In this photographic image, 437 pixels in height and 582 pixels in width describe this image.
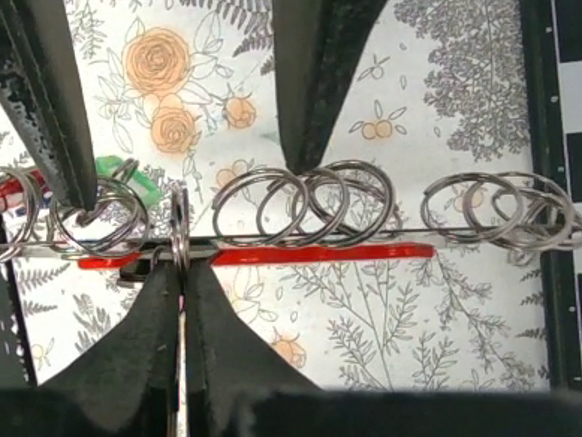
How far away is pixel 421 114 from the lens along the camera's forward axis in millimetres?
370

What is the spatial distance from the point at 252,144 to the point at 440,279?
12.8 centimetres

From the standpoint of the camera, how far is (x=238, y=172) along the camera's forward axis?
372 mm

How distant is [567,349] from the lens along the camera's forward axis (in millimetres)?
356

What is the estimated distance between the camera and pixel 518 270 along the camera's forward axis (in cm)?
37.3

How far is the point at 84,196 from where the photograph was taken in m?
0.124

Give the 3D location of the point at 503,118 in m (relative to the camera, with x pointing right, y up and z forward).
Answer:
(0.113, 0.054, 0.370)

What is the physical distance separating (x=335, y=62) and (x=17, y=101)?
5.3cm

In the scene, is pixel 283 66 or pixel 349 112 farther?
pixel 349 112

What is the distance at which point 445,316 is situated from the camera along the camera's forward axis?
0.375 metres

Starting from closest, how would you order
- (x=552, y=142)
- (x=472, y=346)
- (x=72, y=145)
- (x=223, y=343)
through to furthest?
(x=223, y=343) → (x=72, y=145) → (x=552, y=142) → (x=472, y=346)

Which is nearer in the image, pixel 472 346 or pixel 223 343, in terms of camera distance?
pixel 223 343

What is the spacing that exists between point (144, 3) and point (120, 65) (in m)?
0.039

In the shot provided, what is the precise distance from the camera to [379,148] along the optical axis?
0.371 m

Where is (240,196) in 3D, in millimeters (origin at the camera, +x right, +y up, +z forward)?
(-30, 13, 372)

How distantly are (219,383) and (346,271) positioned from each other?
0.299 metres

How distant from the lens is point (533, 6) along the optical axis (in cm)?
34.8

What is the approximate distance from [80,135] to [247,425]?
9.5cm

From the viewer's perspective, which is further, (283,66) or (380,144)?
(380,144)

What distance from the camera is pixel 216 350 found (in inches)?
3.59

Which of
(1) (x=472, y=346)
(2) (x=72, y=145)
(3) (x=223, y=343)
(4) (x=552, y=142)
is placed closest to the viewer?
(3) (x=223, y=343)

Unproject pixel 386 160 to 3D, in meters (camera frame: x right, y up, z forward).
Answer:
(0.051, 0.032, 0.371)

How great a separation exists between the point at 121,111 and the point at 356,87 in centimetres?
13.6
